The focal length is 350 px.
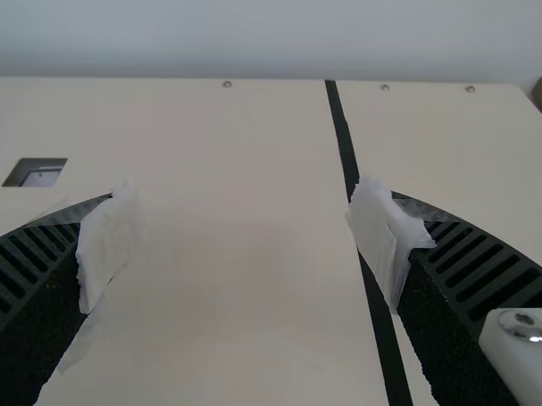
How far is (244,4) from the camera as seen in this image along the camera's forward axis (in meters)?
0.544

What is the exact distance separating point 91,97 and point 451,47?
0.602 metres

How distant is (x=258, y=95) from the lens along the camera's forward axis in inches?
21.54

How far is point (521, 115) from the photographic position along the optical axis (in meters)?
0.533

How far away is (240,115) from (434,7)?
360 millimetres

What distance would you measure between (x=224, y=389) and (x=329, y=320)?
0.349 feet

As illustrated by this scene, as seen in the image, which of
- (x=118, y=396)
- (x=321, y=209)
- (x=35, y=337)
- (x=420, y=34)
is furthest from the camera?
(x=420, y=34)

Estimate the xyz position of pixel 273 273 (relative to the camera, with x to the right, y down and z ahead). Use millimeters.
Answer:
(3, 69, 346)

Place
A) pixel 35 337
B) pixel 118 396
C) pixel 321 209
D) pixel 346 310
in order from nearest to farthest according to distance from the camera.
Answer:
pixel 35 337, pixel 118 396, pixel 346 310, pixel 321 209

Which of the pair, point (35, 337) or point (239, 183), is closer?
point (35, 337)

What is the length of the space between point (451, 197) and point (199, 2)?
46.5cm

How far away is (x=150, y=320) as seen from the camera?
312 mm

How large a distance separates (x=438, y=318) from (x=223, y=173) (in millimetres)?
376

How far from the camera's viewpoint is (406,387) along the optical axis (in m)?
0.280

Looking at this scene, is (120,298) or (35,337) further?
(120,298)

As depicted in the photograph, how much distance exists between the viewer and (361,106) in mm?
536

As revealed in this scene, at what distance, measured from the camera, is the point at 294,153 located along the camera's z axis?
0.459 meters

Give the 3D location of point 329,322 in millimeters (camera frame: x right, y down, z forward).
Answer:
(52, 107, 315)

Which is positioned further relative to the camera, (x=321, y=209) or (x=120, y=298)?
(x=321, y=209)

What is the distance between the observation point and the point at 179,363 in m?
0.289

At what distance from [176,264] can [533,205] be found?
415 mm

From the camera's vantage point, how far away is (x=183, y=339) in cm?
30.3

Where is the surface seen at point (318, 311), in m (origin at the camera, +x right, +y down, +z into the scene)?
(0.043, 0.099, 0.321)
